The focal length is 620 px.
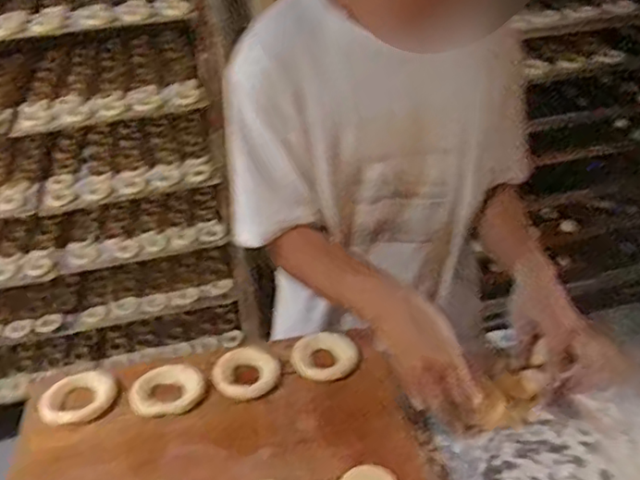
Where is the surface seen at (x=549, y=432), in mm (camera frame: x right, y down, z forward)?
(267, 223, 724)

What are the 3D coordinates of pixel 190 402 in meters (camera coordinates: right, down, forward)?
(-0.154, 0.194, 0.743)

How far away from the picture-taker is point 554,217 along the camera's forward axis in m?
1.361

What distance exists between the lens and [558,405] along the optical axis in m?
0.753

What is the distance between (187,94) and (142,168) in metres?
0.246

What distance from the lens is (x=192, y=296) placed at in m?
1.742

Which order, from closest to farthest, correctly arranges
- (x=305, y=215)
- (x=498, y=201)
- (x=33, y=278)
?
(x=305, y=215)
(x=498, y=201)
(x=33, y=278)

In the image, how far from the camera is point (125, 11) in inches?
52.33

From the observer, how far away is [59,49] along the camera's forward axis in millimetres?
1601

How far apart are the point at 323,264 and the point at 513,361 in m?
0.273

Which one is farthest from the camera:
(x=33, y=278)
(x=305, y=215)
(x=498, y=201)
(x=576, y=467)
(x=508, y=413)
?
(x=33, y=278)

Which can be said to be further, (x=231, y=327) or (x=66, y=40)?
(x=231, y=327)

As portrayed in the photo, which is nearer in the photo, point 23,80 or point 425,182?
point 425,182

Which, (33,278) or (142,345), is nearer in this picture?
(33,278)

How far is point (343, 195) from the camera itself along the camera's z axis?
33.41 inches

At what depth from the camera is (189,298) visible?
174.5cm

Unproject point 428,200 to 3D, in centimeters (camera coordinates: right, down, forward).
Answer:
(15.6, -5.7, 89.6)

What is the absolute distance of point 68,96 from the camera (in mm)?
1610

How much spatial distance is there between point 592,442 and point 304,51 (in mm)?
566

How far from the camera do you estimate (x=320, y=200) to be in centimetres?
84.2

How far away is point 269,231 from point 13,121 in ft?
2.693

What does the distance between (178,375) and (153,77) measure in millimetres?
1111

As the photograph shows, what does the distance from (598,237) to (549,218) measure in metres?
0.111
